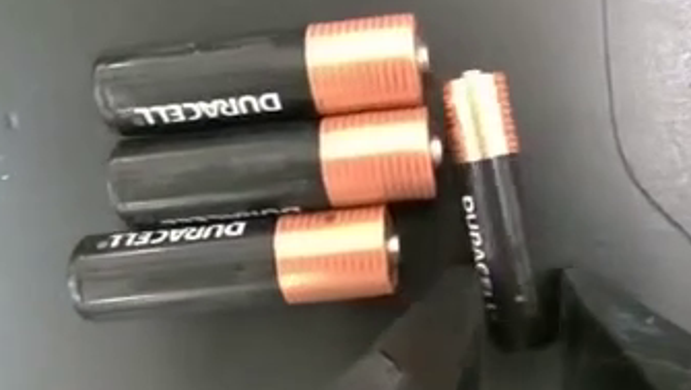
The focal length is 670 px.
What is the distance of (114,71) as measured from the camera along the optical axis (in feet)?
0.332

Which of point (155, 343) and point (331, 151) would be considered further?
point (155, 343)

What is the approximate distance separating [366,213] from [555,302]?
33mm

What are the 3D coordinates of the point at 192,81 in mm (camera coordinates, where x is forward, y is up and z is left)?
(99, 16, 21)

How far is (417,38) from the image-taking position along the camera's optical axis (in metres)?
0.096

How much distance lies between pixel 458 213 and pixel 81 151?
2.46 inches

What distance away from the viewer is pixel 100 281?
0.105 metres

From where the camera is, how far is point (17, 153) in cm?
11.9

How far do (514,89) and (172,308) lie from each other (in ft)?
0.201

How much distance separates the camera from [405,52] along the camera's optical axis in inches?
3.63

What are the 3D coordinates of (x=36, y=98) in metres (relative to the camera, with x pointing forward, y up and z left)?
(0.117, 0.016, 0.050)

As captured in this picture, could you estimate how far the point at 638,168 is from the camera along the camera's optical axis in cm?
9.9

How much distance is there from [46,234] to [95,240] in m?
0.016

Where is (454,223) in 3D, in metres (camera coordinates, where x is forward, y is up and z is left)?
(0.105, -0.005, -0.018)

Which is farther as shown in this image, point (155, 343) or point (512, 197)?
point (155, 343)

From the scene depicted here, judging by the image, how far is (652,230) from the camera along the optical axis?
0.326 ft

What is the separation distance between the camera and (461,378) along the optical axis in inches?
2.69

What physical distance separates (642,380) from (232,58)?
0.068 metres

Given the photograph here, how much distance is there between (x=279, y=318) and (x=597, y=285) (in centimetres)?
5.1

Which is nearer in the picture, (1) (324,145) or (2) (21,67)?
(1) (324,145)

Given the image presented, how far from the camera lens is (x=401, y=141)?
94mm
